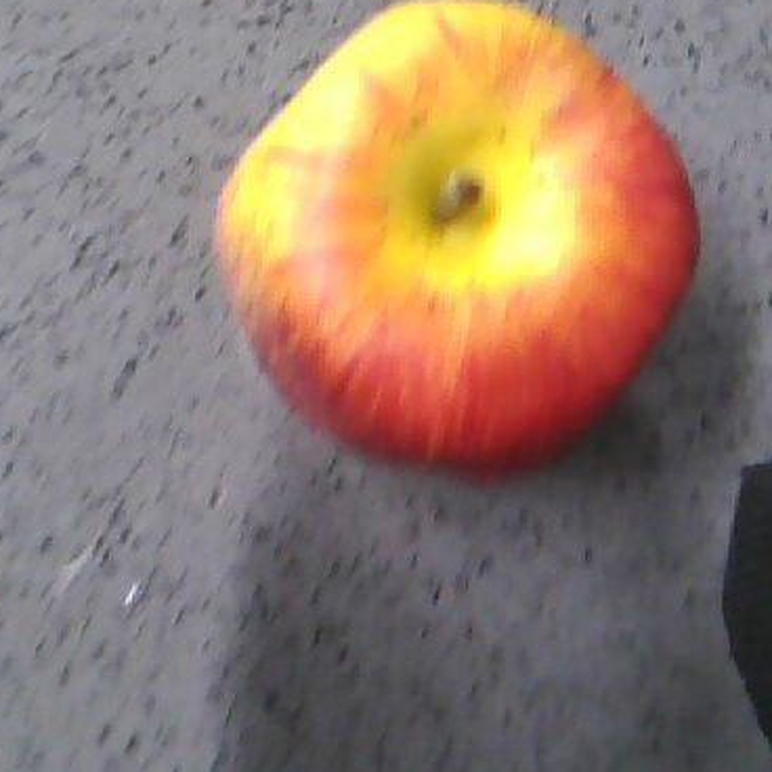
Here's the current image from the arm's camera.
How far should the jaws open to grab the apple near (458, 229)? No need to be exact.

Around 6cm.

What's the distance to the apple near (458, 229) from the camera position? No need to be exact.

Around 15cm.

